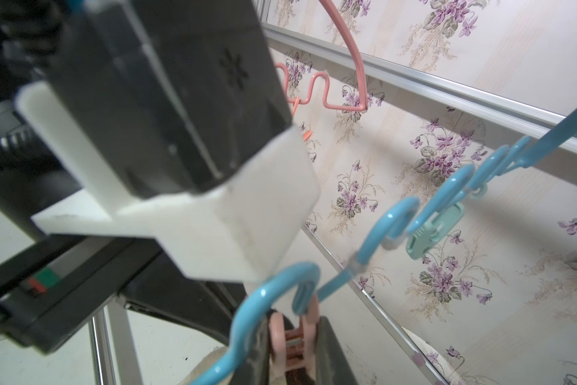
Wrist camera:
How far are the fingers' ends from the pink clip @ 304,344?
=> 1.6 centimetres
